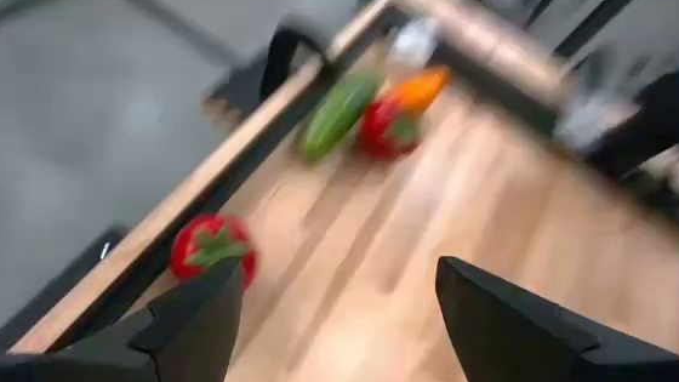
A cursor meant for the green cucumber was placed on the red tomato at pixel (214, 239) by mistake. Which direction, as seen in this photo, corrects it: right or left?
right
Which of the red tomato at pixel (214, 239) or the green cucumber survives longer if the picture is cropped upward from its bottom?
the green cucumber
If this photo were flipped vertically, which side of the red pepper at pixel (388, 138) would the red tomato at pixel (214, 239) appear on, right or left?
left
